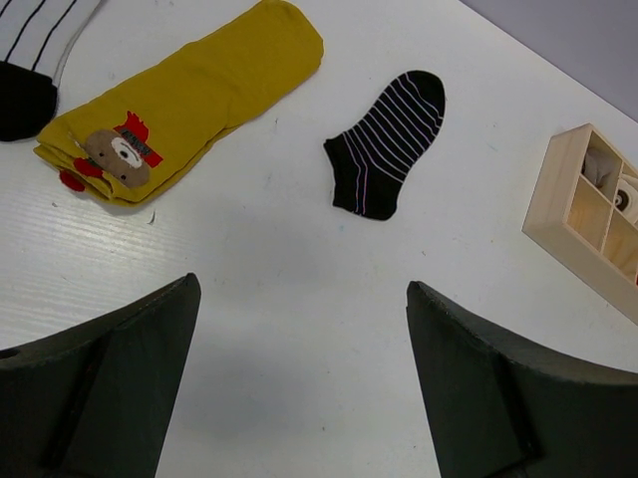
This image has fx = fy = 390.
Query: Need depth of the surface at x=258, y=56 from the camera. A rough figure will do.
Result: 0.36 meters
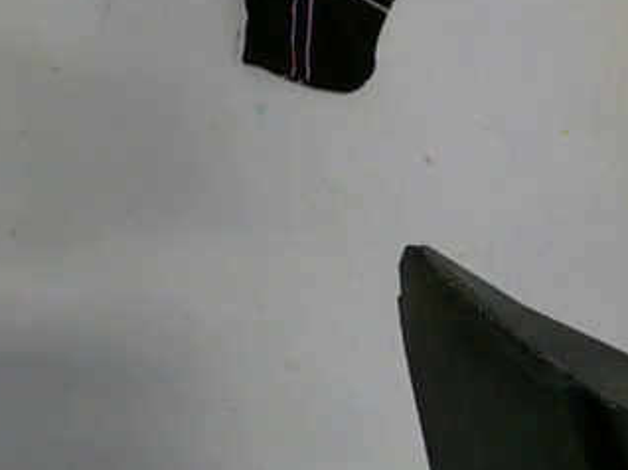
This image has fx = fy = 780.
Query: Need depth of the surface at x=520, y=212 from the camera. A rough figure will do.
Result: 0.46 meters
